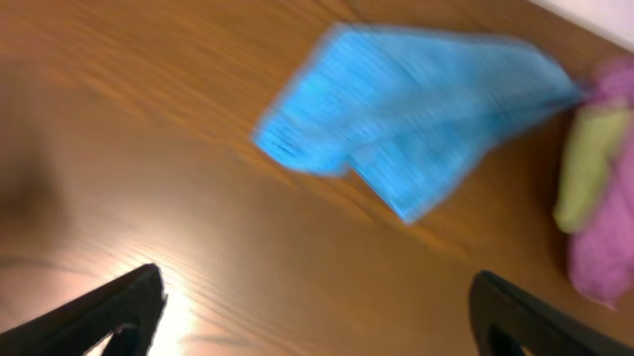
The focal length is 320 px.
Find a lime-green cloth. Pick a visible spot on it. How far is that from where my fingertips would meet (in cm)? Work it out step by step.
Where the fingertips would meet: pixel (313, 294), depth ≈ 9.5 cm
Lime-green cloth: pixel (592, 144), depth ≈ 35.7 cm
Ahead = object depth − fingertip depth = 35.7 − 9.5 = 26.2 cm
Right of the fingertips ≈ 31.3 cm
Down from the fingertips ≈ -7.0 cm
Straight-line distance = √(ahead² + right² + down²) = √(26.2² + 31.3² + (-7.0)²) = 41.4 cm
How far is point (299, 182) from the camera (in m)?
0.375
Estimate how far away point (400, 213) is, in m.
0.381
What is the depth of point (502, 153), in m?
0.396
